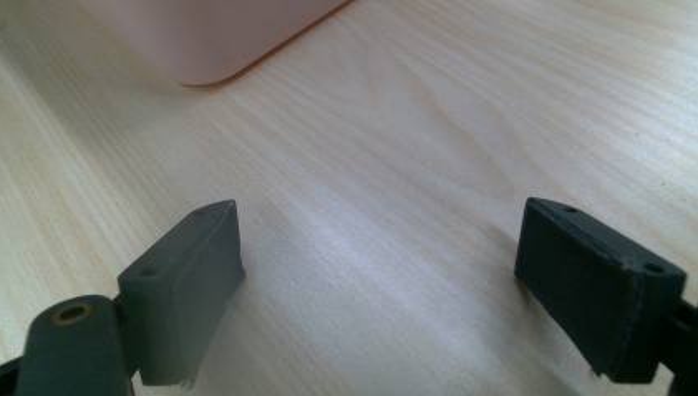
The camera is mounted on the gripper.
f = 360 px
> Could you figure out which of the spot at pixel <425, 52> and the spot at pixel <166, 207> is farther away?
The spot at pixel <425, 52>
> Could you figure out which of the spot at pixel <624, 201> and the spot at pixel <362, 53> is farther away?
The spot at pixel <362, 53>
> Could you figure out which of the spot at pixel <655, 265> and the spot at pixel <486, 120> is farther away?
The spot at pixel <486, 120>
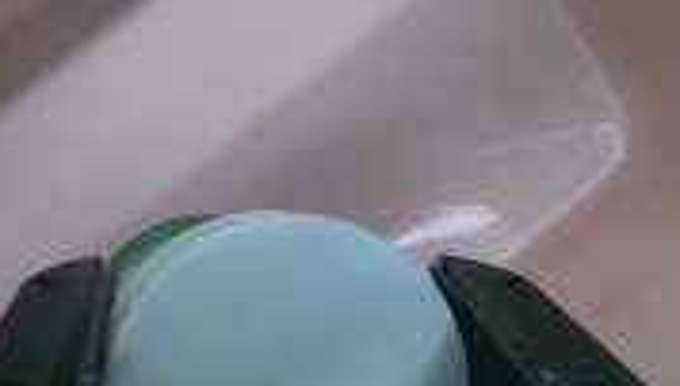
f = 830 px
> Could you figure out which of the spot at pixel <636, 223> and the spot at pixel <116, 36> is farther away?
The spot at pixel <636, 223>
